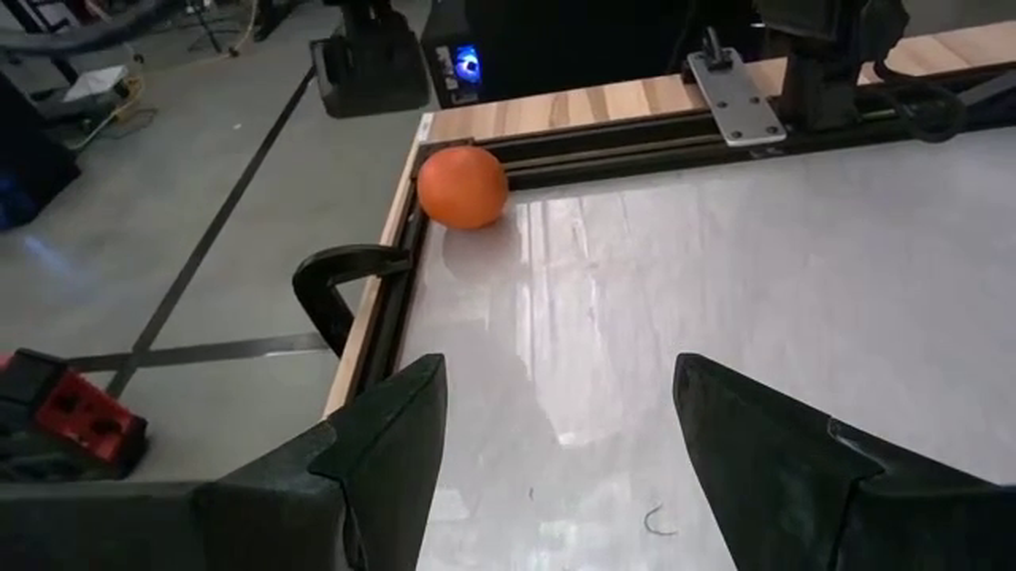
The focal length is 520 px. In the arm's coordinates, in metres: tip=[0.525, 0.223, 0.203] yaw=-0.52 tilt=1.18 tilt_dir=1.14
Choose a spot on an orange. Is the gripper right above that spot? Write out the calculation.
Orange: pixel (462, 187)
Where the gripper would land: below the picture
Error right in the picture: about -0.080 m
Error up in the picture: about 0.300 m
Picture right, in the arm's axes = (cos(yaw), sin(yaw)) = (cos(-0.52), sin(-0.52)) = (0.868, -0.497)
Picture up, in the arm's axes = (-sin(yaw), cos(yaw)) = (0.497, 0.868)
Move = error right * picture right + error up * picture up = -0.080 * (0.868, -0.497) + 0.300 * (0.497, 0.868) = (0.080, 0.300) m
Target = tip + move = (0.525, 0.223) + (0.080, 0.300) = (0.605, 0.523) m
Length of the move = sqrt(0.080^2 + 0.300^2) = 0.310 m
Lined up (within 0.02 m)? 0.310 >= 0.02, so no
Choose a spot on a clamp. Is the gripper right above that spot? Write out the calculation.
Clamp: pixel (319, 284)
Where the gripper would land: below the picture
Error right in the picture: about -0.206 m
Error up in the picture: about 0.243 m
Picture right, in the arm's axes = (cos(yaw), sin(yaw)) = (cos(-0.52), sin(-0.52)) = (0.868, -0.497)
Picture up, in the arm's axes = (-sin(yaw), cos(yaw)) = (0.497, 0.868)
Move = error right * picture right + error up * picture up = -0.206 * (0.868, -0.497) + 0.243 * (0.497, 0.868) = (-0.058, 0.313) m
Target = tip + move = (0.525, 0.223) + (-0.058, 0.313) = (0.467, 0.536) m
Length of the move = sqrt((-0.058)^2 + 0.313^2) = 0.318 m
Lined up (within 0.02 m)? 0.318 >= 0.02, so no
